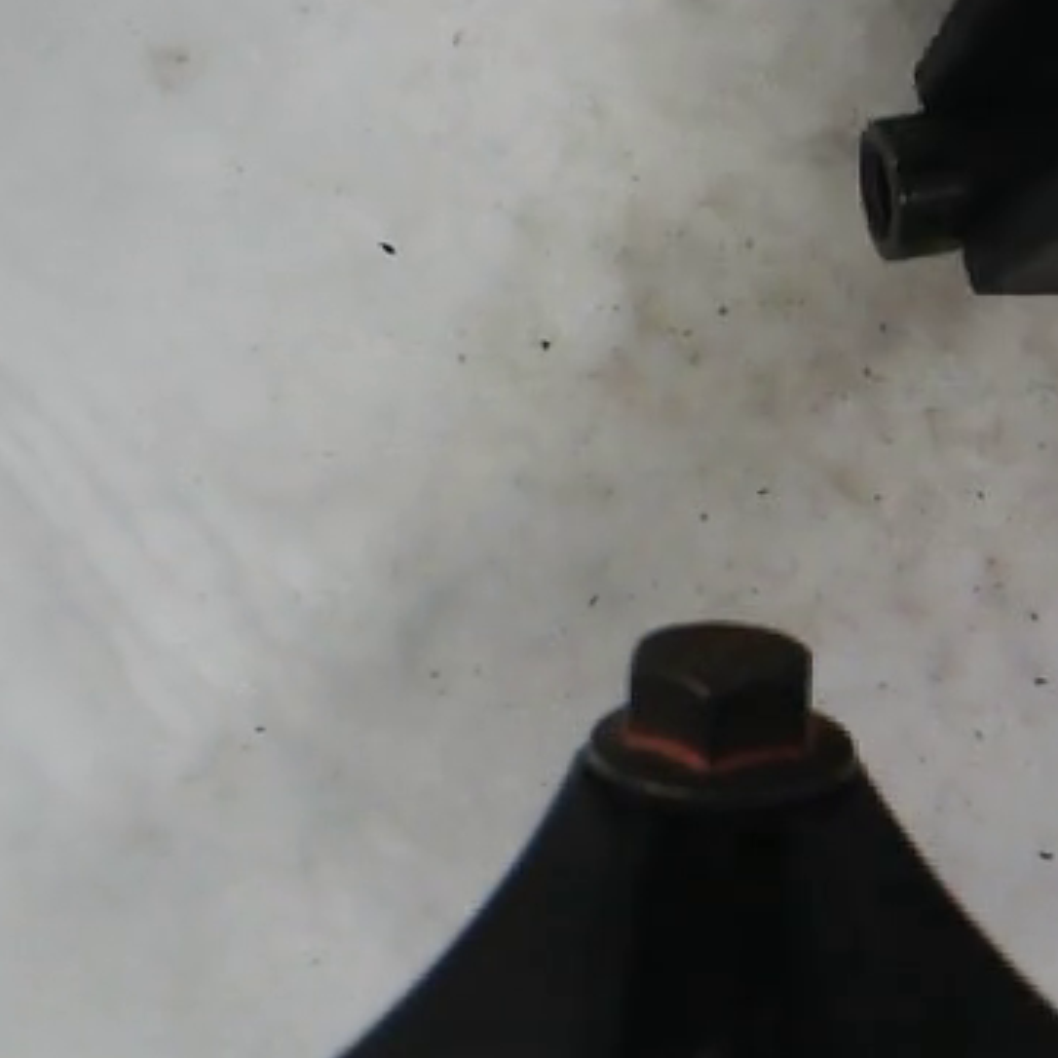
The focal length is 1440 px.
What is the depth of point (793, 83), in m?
0.272
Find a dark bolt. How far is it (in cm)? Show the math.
Position in the image: (717, 688)
Opposite edges: (629, 697), (808, 697)
Size in the image = 808 - 629 = 179 px
True size ≈ 1.3 cm
Depth = focal length × true size / size in the image = 1440 × 1.3 / 179 = 10.5 cm
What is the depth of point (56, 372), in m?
0.255
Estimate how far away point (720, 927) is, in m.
0.103
